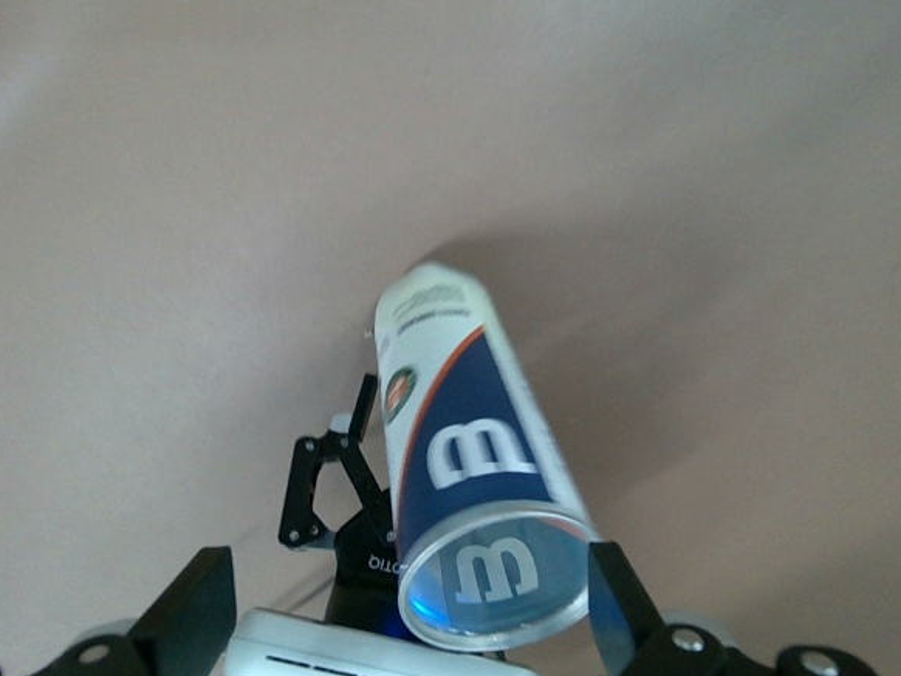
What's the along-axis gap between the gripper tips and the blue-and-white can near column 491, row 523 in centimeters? 1.7 centimetres
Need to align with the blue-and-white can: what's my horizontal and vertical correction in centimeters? right: 2.3 centimetres and up: 0.1 centimetres
